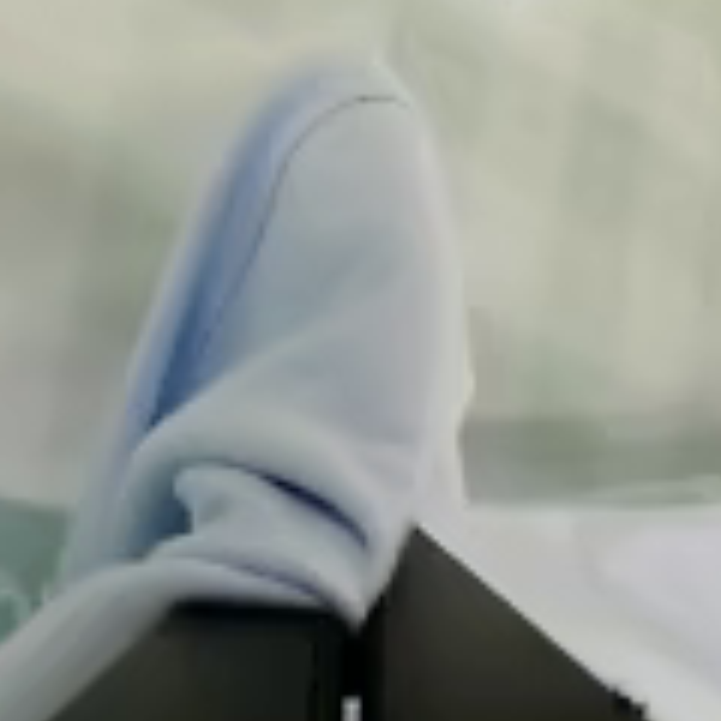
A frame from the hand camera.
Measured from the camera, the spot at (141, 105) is 32 centimeters away.
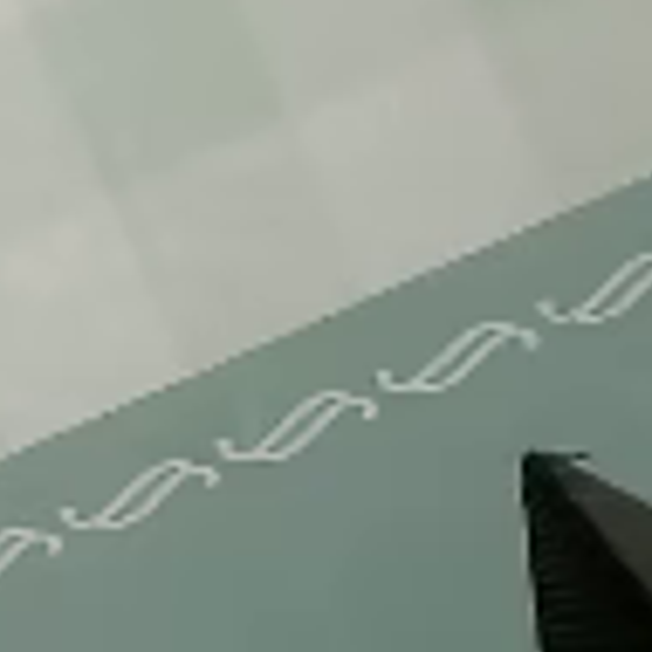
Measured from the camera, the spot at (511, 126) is 32 centimeters away.
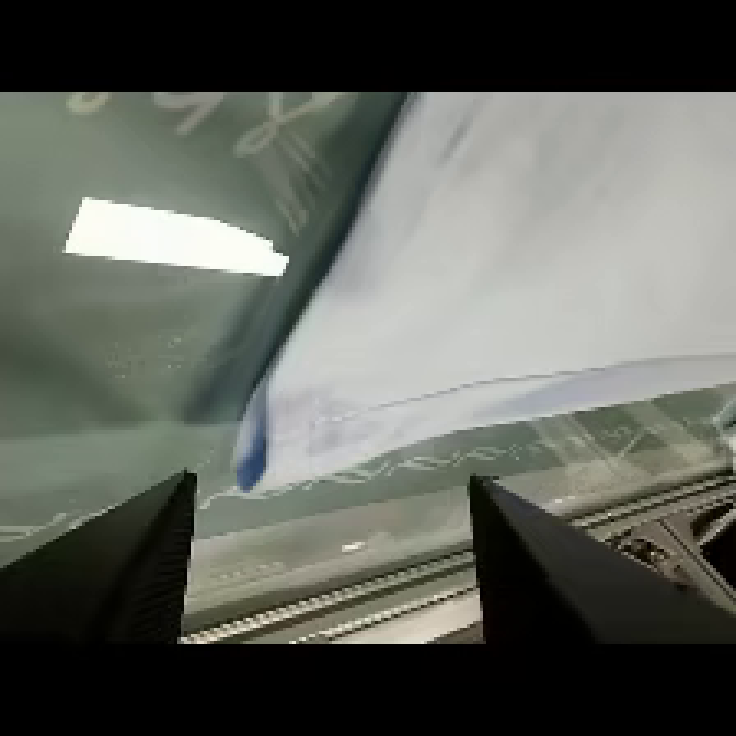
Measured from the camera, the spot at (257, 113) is 13 centimeters away.
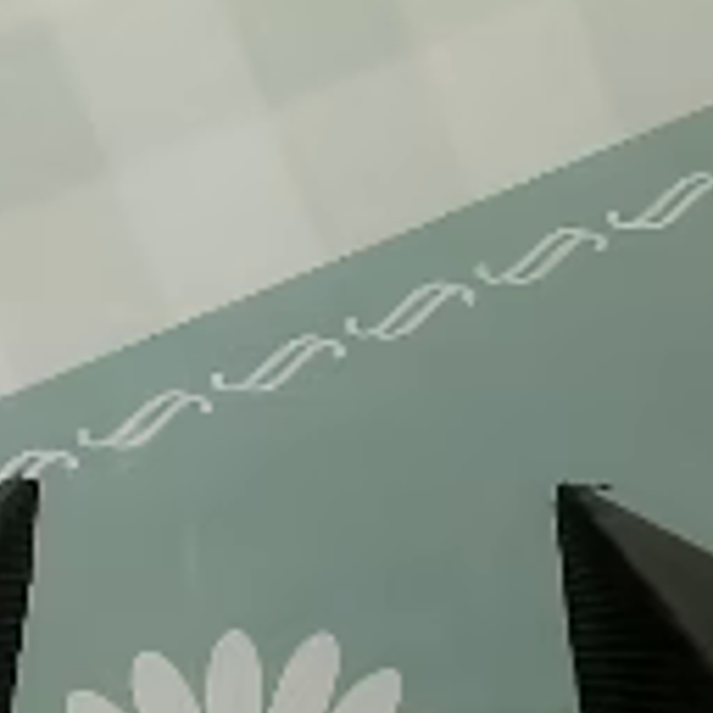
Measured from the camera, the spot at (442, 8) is 31 centimeters away.
